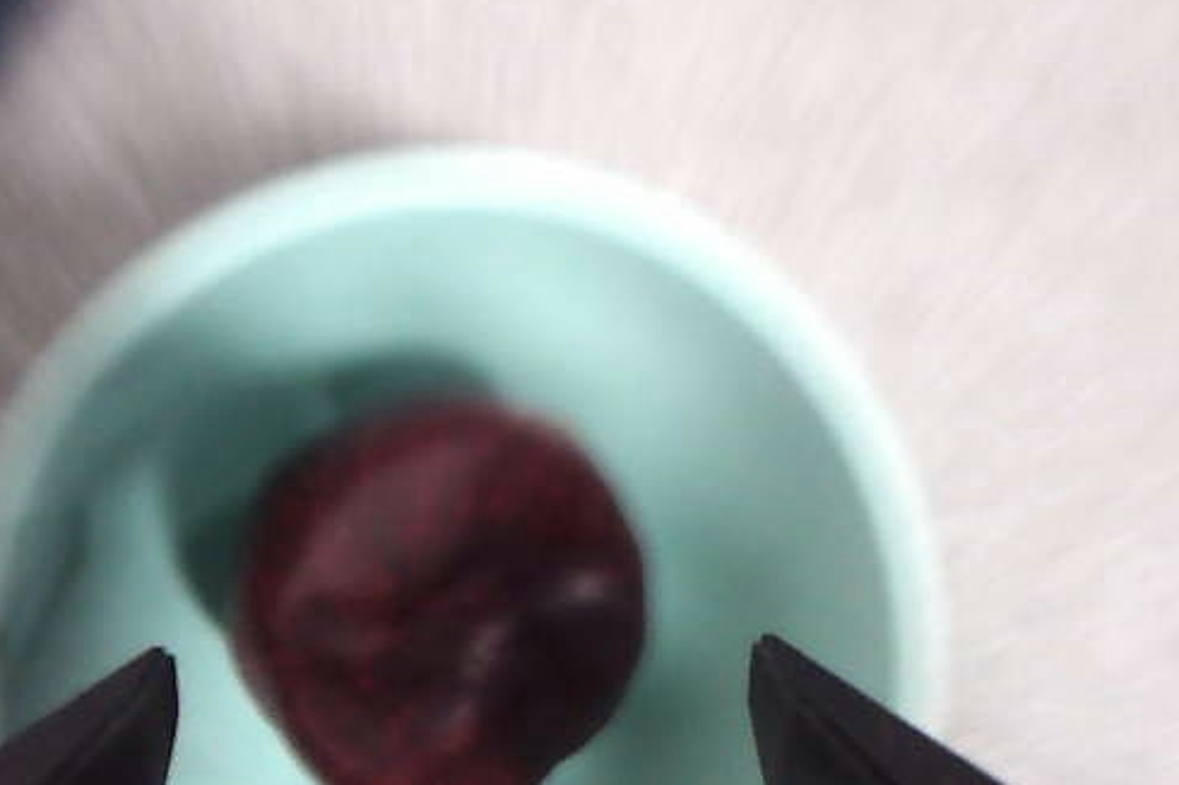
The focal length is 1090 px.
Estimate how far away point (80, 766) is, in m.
0.097
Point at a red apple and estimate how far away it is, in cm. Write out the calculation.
Position in the image: (436, 627)
Edge pixels: (276, 717), (607, 489)
Size in the image = sqrt((607 - 276)**2 + (717 - 489)**2) = 402 px
True size ~ 5.1 cm
Depth = focal length * true size / size in the image = 1090 * 5.1 / 402 = 13.8 cm
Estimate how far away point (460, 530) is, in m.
0.134
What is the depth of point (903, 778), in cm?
8.9
